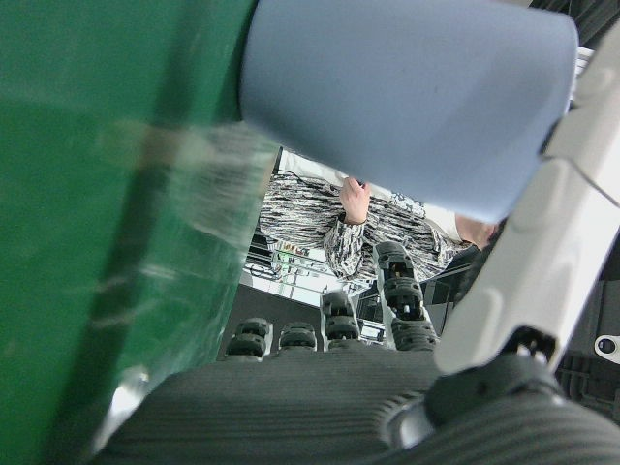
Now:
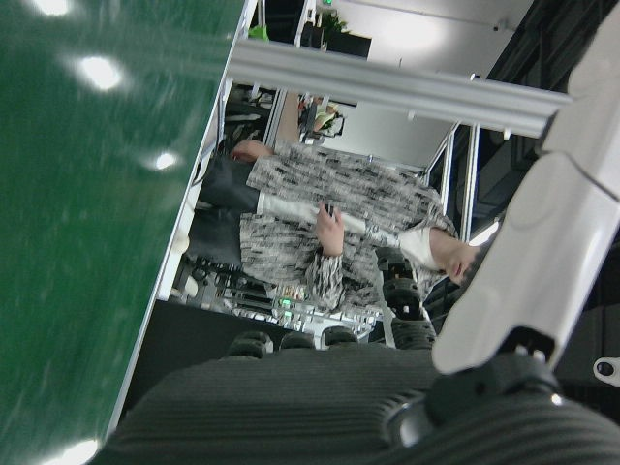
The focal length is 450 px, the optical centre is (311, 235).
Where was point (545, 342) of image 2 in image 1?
on the gripper
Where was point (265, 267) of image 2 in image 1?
[283, 229]
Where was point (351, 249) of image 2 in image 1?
[374, 216]
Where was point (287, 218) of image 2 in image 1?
[310, 180]
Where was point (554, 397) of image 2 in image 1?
on the gripper
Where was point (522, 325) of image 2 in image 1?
on the gripper
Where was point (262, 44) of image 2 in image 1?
out of view
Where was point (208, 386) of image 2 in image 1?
on the gripper
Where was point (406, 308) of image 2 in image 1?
on the gripper
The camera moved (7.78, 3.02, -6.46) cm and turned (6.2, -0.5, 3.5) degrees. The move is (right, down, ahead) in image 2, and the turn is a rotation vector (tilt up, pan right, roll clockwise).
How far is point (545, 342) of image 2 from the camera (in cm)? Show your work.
In image 1: it moves with the camera, so can't triangulate
Depth ≈ 7.1 cm
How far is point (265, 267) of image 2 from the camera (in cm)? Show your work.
In image 1: (283, 229)
Lens distortion: small
Corrected for the turn = (283, 229) rotated by (-6.2, 0.5, -3.5) degrees = (288, 279)
Shift in x = 288 − 265 = 23 px
Pixels from centre = 288 − 311 = -23 px
Depth = (focal length × move right − pixels from centre × move ahead) / shift = (450 × 7.78 − (-23) × (-6.46)) / 23 = (3501 − 148.58) / 23 = 3352.42 / 23 = 145.8 cm
